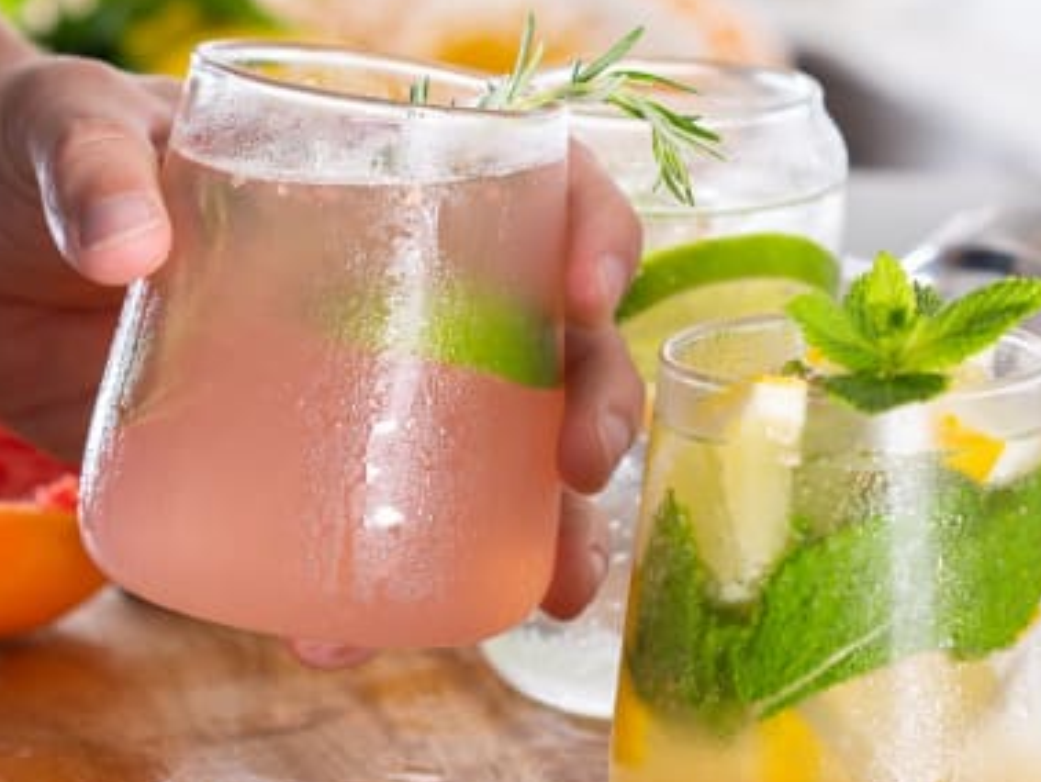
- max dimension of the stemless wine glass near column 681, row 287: 4.9 inches.
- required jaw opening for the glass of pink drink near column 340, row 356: 3.8 inches.
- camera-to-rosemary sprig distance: 31.4 inches.
